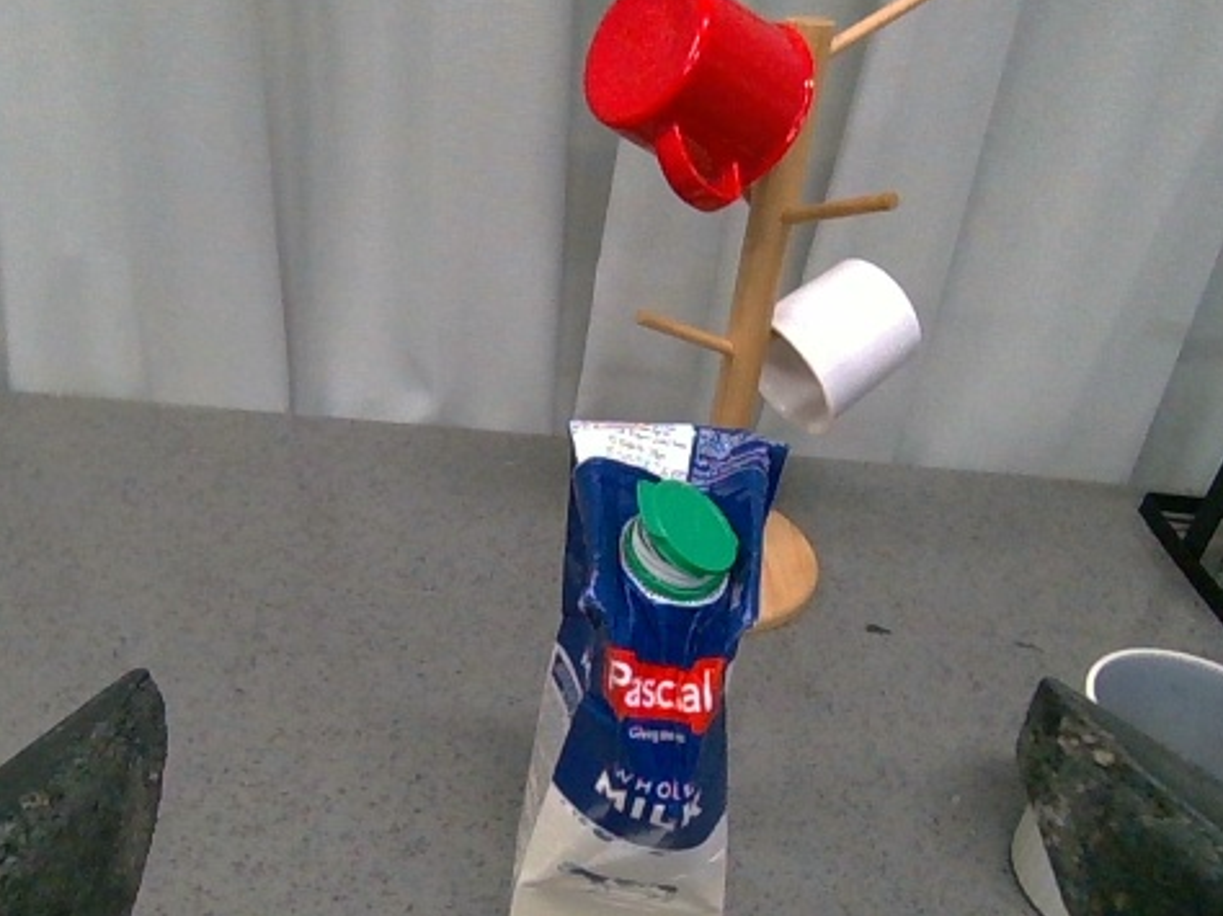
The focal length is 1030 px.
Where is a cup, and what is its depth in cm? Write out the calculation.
Location: (695, 78)
Endpoints: (638, 140), (758, 16)
Size in the image = sqrt((758 - 638)**2 + (140 - 16)**2) = 173 px
Real size ~ 6.7 cm
Distance from the camera = focal length * real size / size in the image = 1030 * 6.7 / 173 = 39.9 cm
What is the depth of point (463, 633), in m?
0.538
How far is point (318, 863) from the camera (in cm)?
41.4
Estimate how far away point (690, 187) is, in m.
0.410
